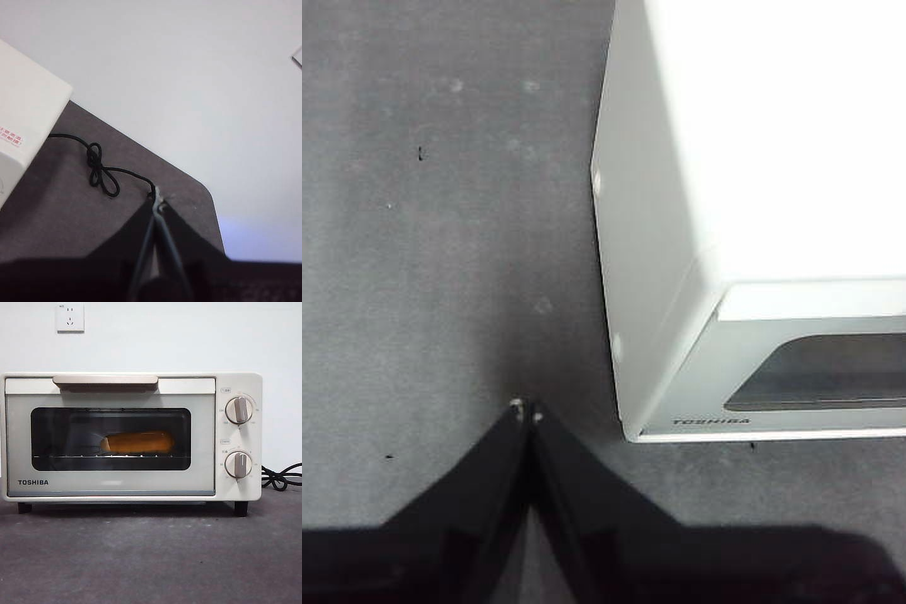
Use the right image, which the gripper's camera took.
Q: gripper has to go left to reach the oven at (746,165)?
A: Nope.
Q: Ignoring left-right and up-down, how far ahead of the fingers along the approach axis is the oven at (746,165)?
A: 0.089 meters.
